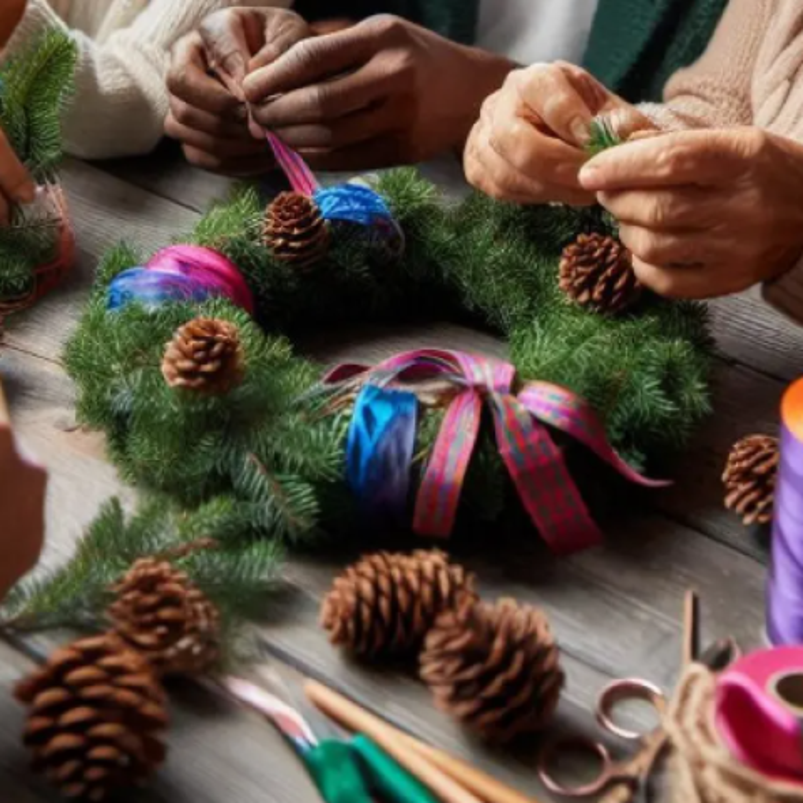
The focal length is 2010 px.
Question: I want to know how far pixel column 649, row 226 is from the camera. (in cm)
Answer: Close to 99 centimeters.

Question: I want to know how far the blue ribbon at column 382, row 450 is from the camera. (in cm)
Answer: Close to 93 centimeters.

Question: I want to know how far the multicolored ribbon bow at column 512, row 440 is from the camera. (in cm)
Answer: Close to 94 centimeters.

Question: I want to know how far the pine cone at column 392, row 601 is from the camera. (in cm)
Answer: Close to 87 centimeters.

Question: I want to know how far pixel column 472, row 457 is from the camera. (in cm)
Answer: Close to 94 centimeters.

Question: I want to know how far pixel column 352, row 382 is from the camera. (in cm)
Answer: Close to 97 centimeters.

